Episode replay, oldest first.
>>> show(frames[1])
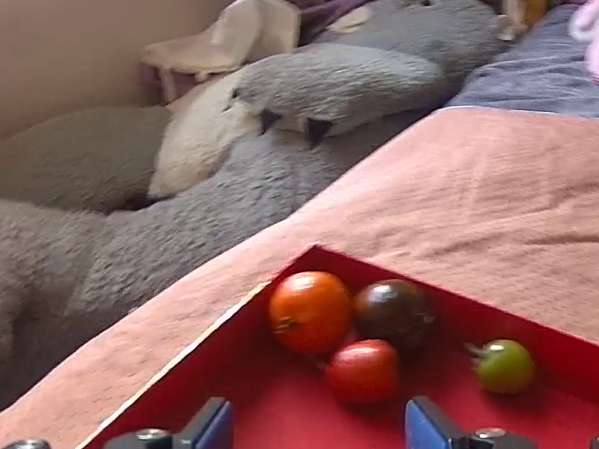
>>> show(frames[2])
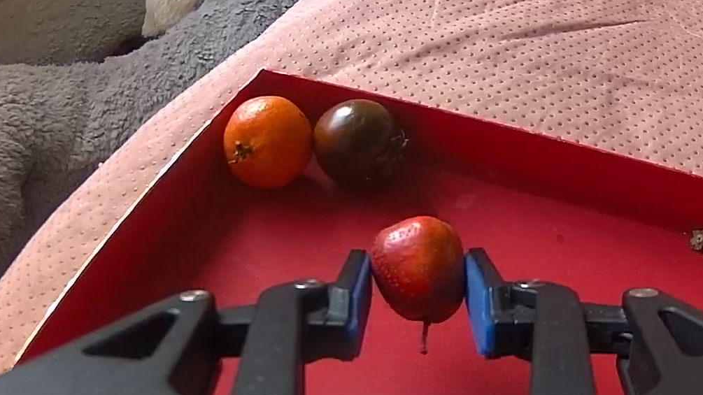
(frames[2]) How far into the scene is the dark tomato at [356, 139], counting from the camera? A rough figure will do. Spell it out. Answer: twenty-two centimetres
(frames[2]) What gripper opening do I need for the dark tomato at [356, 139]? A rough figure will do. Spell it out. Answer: four centimetres
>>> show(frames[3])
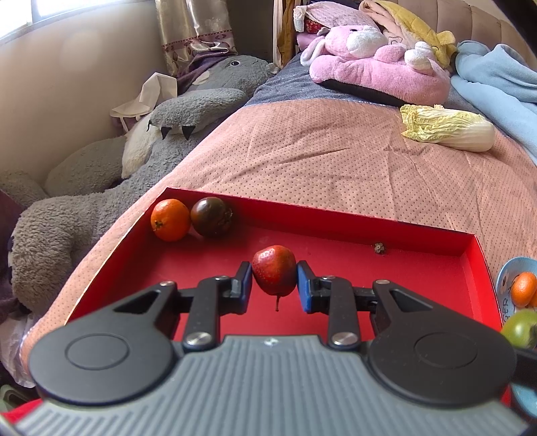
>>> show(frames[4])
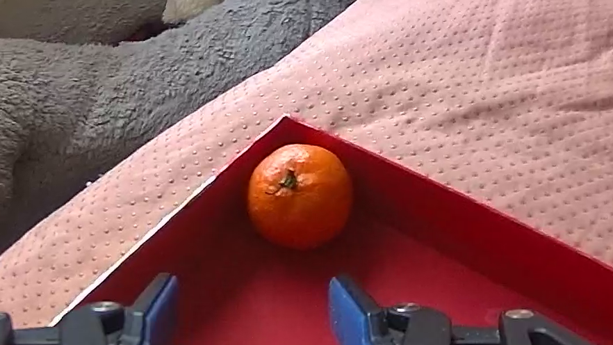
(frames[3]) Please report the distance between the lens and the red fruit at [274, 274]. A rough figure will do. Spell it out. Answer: thirteen centimetres
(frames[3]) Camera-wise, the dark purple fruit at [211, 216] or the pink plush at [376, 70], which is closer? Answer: the dark purple fruit
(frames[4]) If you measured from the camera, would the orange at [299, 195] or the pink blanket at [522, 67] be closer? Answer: the orange
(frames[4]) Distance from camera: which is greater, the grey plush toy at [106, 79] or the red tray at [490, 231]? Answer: the grey plush toy
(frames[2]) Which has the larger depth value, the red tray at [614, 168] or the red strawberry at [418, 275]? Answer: the red tray
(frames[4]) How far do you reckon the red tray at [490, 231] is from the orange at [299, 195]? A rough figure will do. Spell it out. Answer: seven centimetres
